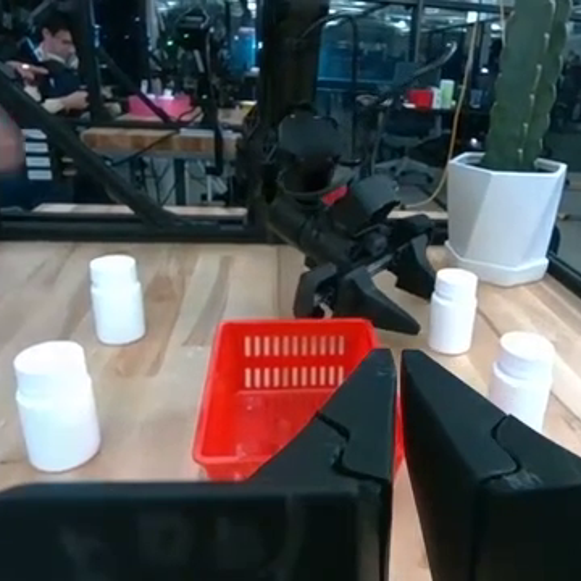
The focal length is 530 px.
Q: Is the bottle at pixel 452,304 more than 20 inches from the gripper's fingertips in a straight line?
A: no
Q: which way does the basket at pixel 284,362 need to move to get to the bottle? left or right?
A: right
